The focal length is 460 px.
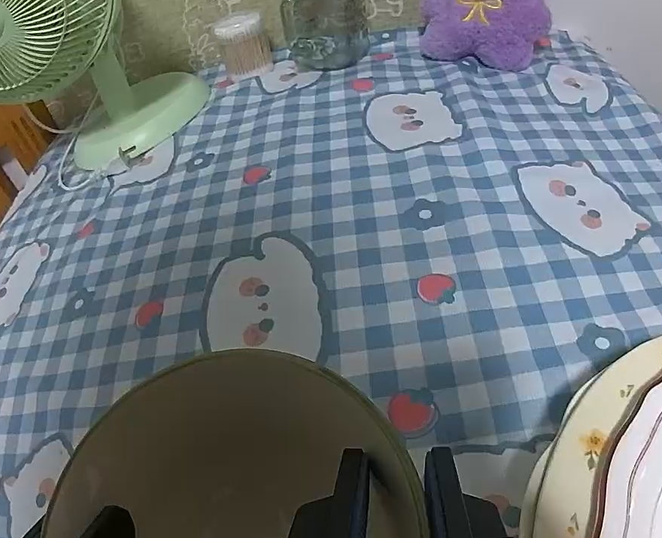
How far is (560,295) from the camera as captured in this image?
244 millimetres

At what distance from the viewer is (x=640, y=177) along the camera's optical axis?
0.302 metres

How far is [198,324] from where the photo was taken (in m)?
0.279

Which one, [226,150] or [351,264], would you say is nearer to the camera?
[351,264]

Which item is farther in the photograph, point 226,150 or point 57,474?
point 226,150

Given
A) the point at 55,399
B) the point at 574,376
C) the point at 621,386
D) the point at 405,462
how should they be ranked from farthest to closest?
the point at 55,399, the point at 574,376, the point at 621,386, the point at 405,462

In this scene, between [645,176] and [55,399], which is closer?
[55,399]

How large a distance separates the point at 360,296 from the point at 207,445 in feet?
0.469

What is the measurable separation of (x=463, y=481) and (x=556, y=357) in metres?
0.084

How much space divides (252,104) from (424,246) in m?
0.273

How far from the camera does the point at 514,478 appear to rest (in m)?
0.184

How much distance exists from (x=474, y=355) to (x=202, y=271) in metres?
0.186

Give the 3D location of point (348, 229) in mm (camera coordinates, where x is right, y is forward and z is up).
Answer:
(11, 308, 26)

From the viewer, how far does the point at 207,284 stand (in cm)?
30.0

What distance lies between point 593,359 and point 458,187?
15.4 centimetres

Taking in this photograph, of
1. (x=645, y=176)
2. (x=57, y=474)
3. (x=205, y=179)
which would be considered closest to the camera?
(x=57, y=474)

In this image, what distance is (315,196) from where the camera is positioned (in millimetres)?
337

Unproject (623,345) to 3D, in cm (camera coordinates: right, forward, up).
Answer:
(15.8, 21.3, -3.7)

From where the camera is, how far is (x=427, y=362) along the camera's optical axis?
0.233m

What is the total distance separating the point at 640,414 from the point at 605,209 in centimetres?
18.4

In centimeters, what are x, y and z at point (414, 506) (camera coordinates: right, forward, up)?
(1.8, 9.1, -5.2)

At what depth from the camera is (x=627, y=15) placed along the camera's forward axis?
467 millimetres

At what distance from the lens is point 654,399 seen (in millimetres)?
148
